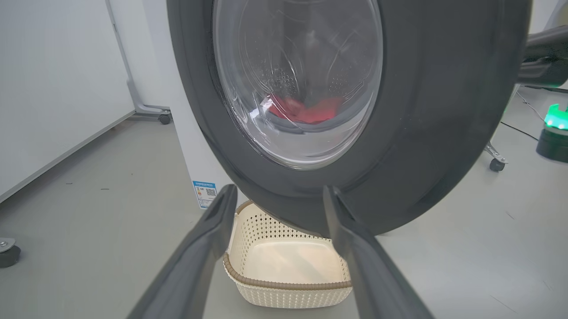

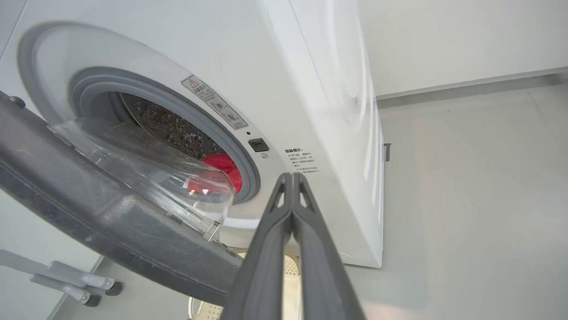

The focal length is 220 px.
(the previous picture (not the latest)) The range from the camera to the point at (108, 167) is 896 millimetres.
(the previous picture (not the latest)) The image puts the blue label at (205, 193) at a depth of 634 millimetres.
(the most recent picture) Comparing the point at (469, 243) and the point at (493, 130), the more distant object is the point at (493, 130).
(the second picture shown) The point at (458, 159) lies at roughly 621 millimetres from the camera.
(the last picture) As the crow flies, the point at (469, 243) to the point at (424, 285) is 144 millimetres.
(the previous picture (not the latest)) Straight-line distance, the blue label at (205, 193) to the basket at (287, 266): 309 millimetres.
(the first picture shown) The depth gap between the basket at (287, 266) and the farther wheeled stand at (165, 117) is 699 millimetres.
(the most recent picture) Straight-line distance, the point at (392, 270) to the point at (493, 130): 516 millimetres.
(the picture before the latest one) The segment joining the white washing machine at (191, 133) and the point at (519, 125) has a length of 2065 millimetres.
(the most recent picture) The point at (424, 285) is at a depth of 477 millimetres.
